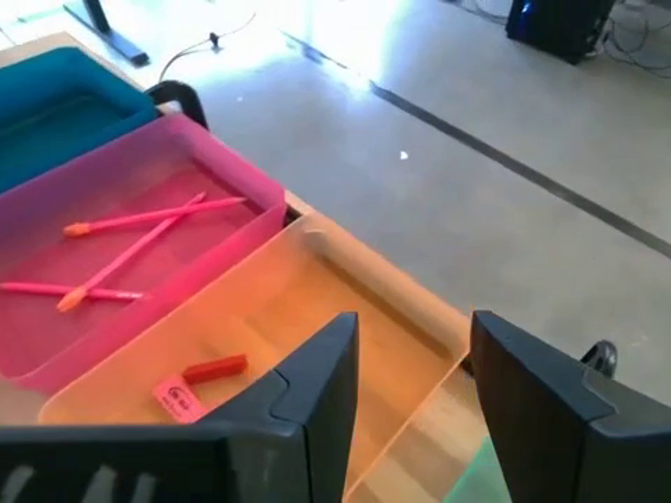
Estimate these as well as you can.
Q: How far ahead of the fingertips is the orange bin at (315, 274), measured along the gripper's pointing direction, in centimeters?
A: Estimated 31.5 cm.
Q: Should the hand be moved left or right to match up with the orange bin at (315, 274)?
A: For the orange bin at (315, 274), it's left.
